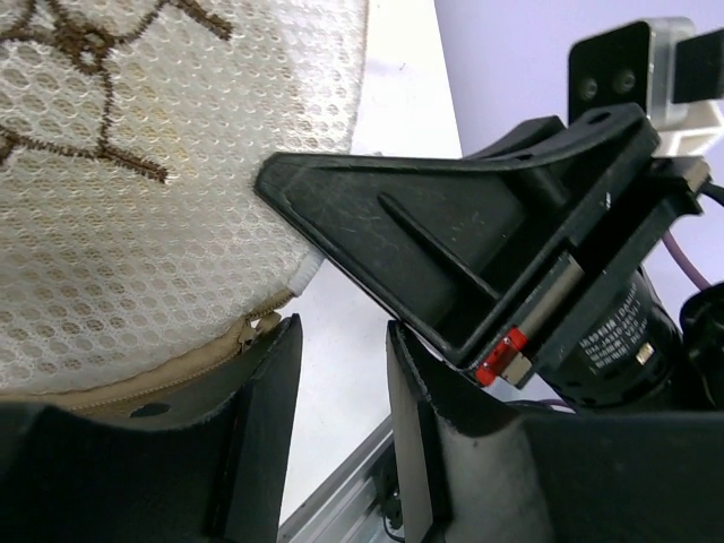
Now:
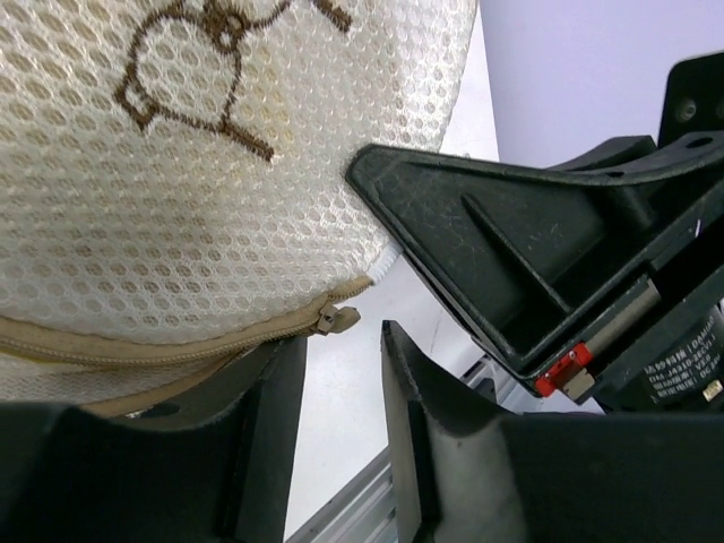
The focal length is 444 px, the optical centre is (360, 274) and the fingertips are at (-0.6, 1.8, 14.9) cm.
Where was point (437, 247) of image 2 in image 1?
[359, 250]
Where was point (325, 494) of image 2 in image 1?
[297, 499]
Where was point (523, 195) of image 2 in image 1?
[439, 187]
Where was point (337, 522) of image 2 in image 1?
[311, 524]
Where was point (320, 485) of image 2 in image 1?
[291, 489]
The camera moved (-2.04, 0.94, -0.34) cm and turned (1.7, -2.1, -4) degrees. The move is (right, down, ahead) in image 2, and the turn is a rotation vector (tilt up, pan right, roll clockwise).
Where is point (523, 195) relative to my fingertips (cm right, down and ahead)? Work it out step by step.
In image 1: (439, 187)
Lens distortion: small
Corrected for the turn = (439, 187) rotated by (-1.7, 2.1, 4) degrees = (461, 206)
Shift in x = 461 - 523 = -62 px
Pixels from centre = 461 - 360 = 101 px
Depth = (focal length * move right - pixels from centre * move ahead) / shift = (444 * (-2.04) - 101 * (-0.34)) / (-62) = (-905.76 - (-34.34)) / (-62) = -871.42 / (-62) = 14.1 cm
Right of the camera = (x - centre x) * depth / focal length = (523 - 360) * 14.1 / 444 = 5.2 cm
Down from the camera = (y - centre y) * depth / focal length = (195 - 274) * 14.1 / 444 = -2.5 cm
Offset = (right, down, depth) - fingertips = (5.2, -2.5, 14.1) - (-0.6, 1.8, 14.9) = (5.8, -4.3, -0.8) cm
Between the fingers? no
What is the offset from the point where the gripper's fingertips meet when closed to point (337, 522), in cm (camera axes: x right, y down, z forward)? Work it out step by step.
In image 1: (311, 524)
Lens distortion: small
Corrected for the turn = (311, 524) rotated by (-1.7, 2.1, 4) degrees = (309, 537)
Shift in x = 309 - 337 = -28 px
Pixels from centre = 309 - 360 = -51 px
Depth = (focal length * move right - pixels from centre * move ahead) / shift = (444 * (-2.04) - (-51) * (-0.34)) / (-28) = (-905.76 - 17.34) / (-28) = -923.1 / (-28) = 33.0 cm
Right of the camera ~ -1.7 cm
Down from the camera ~ 18.6 cm
Offset = (right, down, depth) - fingertips = (-1.7, 18.6, 33.0) - (-0.6, 1.8, 14.9) = (-1.1, 16.8, 18.1) cm
Between the fingers? no
